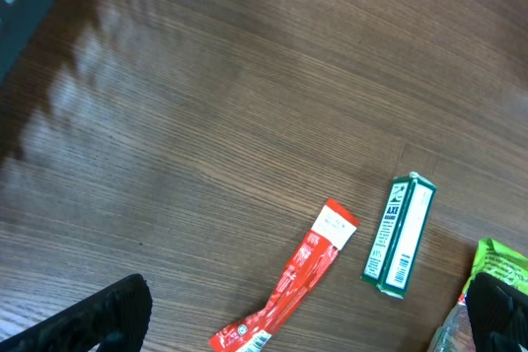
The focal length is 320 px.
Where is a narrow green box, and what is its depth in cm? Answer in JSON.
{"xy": [410, 201], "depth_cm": 26.2}
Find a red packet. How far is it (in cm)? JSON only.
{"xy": [241, 339], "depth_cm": 23.8}
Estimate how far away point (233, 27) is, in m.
0.27
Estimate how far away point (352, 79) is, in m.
0.30
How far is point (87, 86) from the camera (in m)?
0.24
